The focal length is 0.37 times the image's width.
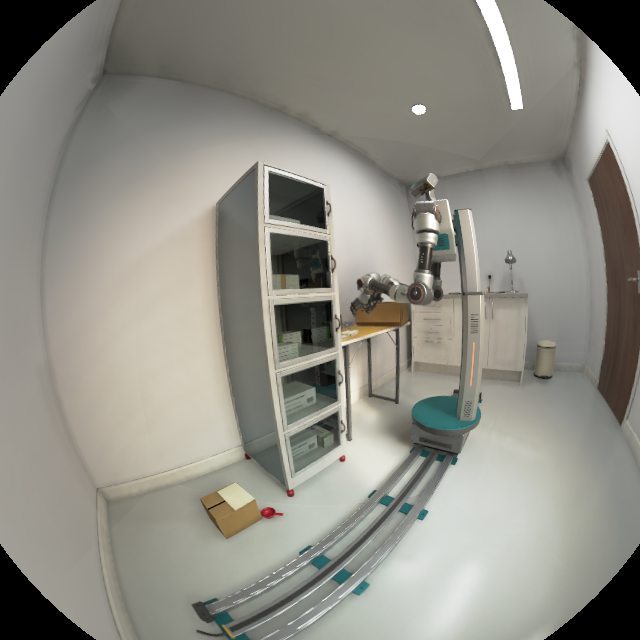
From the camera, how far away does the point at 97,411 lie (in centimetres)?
69.2

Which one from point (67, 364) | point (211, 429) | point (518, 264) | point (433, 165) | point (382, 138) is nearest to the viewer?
point (67, 364)

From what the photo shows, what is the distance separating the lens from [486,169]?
6.533ft

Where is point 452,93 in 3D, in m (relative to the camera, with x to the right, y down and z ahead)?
(1.012, -1.730, 0.984)

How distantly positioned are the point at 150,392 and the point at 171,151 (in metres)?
1.29

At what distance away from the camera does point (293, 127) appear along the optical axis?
1458 mm

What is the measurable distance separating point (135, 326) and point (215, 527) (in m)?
0.99

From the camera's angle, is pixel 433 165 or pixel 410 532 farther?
pixel 433 165

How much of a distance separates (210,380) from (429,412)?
49.14 inches

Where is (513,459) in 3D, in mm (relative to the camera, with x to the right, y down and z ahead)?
(1101, 794, 847)

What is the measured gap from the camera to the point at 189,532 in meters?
0.61

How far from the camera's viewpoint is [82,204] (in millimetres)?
599

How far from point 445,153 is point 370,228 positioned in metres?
1.32

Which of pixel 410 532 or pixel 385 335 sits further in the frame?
pixel 385 335

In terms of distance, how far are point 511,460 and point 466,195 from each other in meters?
2.87

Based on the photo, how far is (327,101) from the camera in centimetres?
126.4

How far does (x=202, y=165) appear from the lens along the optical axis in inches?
40.43

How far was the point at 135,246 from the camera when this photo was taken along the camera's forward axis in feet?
2.75

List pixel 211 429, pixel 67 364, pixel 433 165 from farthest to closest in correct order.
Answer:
pixel 433 165, pixel 211 429, pixel 67 364

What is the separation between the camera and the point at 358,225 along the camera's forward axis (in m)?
2.04

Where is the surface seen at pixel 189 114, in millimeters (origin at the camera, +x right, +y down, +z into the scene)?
(-802, -1263, 890)

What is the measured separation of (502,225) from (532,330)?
1279 millimetres

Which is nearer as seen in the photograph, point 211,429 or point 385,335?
point 211,429
